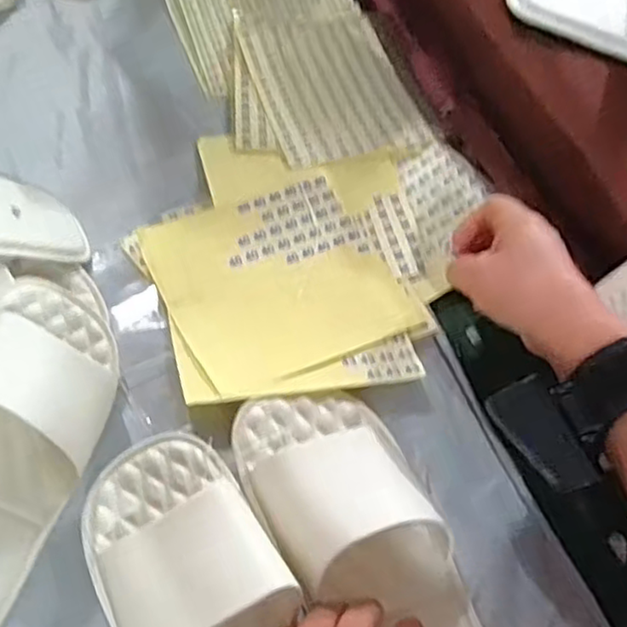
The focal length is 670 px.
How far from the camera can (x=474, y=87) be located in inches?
23.18

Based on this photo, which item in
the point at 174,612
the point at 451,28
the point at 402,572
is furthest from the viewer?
the point at 451,28

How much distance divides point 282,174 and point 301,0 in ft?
0.741

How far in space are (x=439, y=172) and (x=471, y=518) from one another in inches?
11.42

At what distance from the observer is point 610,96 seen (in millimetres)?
537

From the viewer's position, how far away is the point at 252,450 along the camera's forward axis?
1.405 ft

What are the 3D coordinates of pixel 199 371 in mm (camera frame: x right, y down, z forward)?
(-80, 41, 454)

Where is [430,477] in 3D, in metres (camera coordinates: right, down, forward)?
(0.077, 0.112, 0.459)

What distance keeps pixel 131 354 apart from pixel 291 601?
0.201 m

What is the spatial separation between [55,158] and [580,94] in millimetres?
408

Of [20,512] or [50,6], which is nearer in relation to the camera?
[20,512]

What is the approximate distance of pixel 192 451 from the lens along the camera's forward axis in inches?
16.09

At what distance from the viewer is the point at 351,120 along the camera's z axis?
621 mm

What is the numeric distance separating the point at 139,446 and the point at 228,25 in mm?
437

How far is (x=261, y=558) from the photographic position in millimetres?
360

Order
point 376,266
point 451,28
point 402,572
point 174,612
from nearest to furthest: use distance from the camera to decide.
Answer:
point 174,612 < point 402,572 < point 376,266 < point 451,28

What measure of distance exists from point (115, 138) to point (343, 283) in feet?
0.778

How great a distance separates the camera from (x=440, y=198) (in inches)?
23.02

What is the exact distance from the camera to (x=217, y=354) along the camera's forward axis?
1.533 ft

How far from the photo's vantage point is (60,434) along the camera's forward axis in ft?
1.192

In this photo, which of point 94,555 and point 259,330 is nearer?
point 94,555

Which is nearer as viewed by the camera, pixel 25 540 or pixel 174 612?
pixel 174 612

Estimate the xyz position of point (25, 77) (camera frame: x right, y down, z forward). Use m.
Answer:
(-0.259, -0.209, 0.599)
